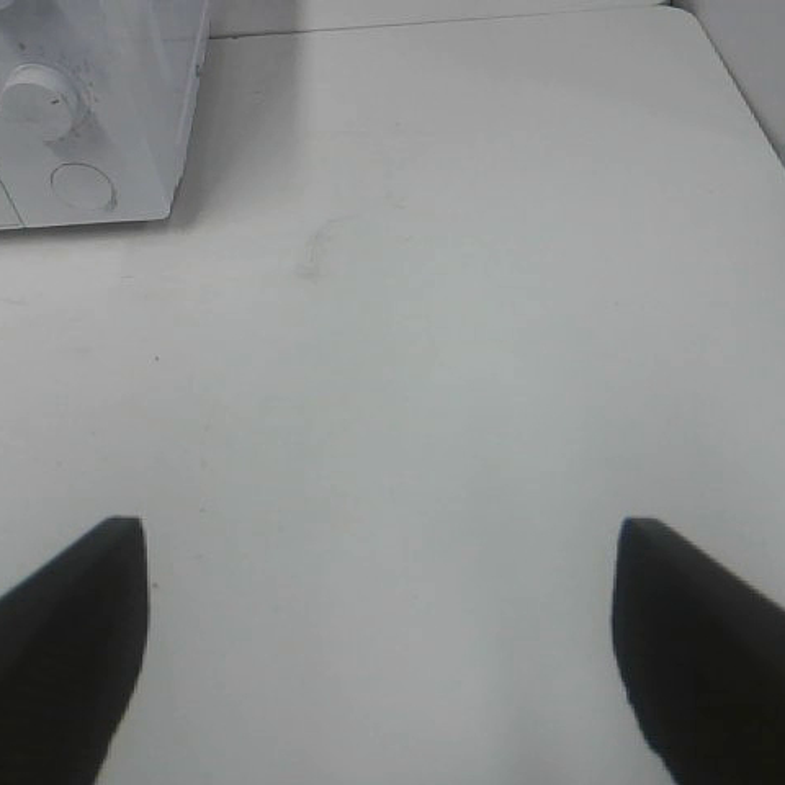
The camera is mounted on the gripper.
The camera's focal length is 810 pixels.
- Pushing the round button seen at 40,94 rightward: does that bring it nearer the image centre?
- yes
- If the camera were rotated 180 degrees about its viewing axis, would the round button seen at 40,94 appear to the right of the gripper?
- yes
